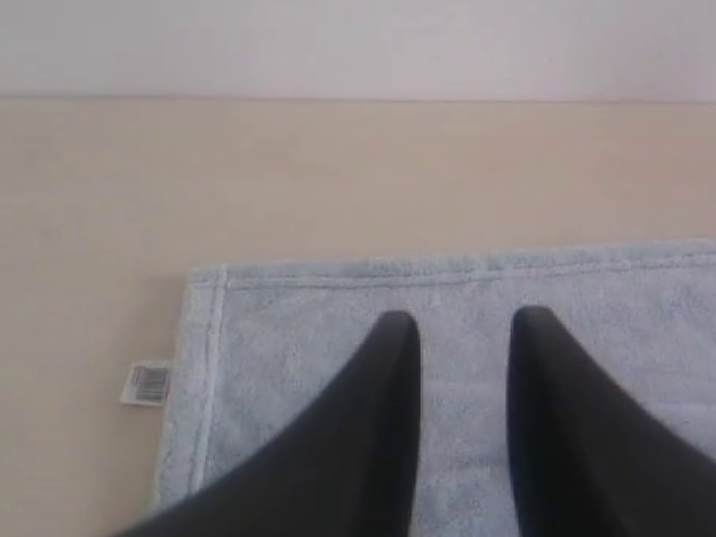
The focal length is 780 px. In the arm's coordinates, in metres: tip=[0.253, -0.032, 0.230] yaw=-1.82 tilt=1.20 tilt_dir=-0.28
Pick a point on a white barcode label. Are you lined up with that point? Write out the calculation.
White barcode label: pixel (146, 387)
Spot straight below the gripper: below the picture
Offset right in the picture: about -0.146 m
Offset up in the picture: about 0.164 m
Picture right, in the arm's axes = (cos(yaw), sin(yaw)) = (cos(-1.82), sin(-1.82)) = (-0.247, -0.969)
Picture up, in the arm's axes = (-sin(yaw), cos(yaw)) = (0.969, -0.247)
Move = offset right * picture right + offset up * picture up = -0.146 * (-0.247, -0.969) + 0.164 * (0.969, -0.247) = (0.195, 0.101) m
New position = tip + move = (0.253, -0.032) + (0.195, 0.101) = (0.448, 0.069) m
Distance to move = sqrt(0.195^2 + 0.101^2) = 0.220 m
Lined up (within 0.02 m)? 0.220 >= 0.02, so no
